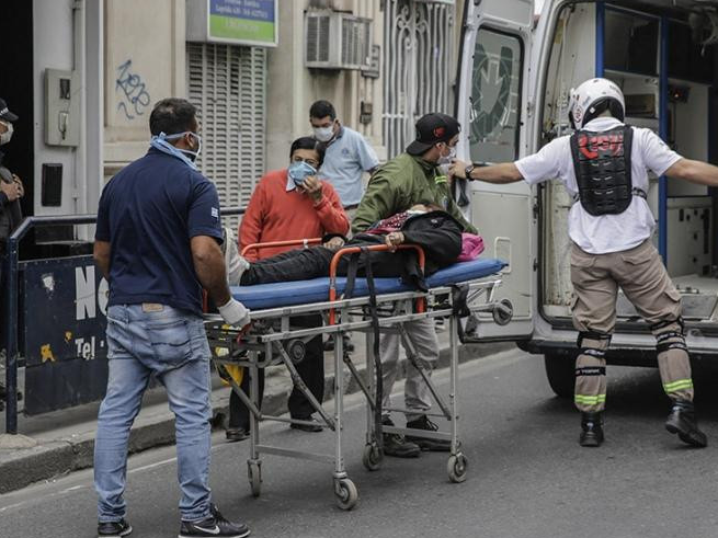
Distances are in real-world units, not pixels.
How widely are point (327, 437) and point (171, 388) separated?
233cm

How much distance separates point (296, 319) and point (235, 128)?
6.78 metres

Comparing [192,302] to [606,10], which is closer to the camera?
[192,302]

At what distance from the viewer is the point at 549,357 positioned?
950 cm

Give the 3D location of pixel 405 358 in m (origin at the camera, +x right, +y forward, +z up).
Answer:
(0.32, 10.68, -0.63)

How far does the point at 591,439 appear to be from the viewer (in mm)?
8136

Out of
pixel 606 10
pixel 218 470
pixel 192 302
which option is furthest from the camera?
pixel 606 10

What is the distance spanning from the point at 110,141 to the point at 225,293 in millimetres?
5906

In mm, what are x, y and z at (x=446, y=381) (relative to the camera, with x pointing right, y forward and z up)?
(606, 10574, -780)

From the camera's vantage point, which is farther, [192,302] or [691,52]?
[691,52]

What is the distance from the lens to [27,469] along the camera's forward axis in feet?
24.7

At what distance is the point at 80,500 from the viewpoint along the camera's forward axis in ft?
23.5

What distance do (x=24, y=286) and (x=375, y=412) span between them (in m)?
1.96

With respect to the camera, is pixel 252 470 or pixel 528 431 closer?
pixel 252 470

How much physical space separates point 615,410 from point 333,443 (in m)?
1.90

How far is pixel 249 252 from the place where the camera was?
8.02m

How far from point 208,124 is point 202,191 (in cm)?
719

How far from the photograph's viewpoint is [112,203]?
20.6ft

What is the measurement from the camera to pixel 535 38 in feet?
30.0

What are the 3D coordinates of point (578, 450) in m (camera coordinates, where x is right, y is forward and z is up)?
(1.16, 8.08, -0.96)

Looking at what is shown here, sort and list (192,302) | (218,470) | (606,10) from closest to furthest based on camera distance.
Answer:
(192,302), (218,470), (606,10)

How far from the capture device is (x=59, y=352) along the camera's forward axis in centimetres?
818

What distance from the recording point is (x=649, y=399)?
31.5 feet
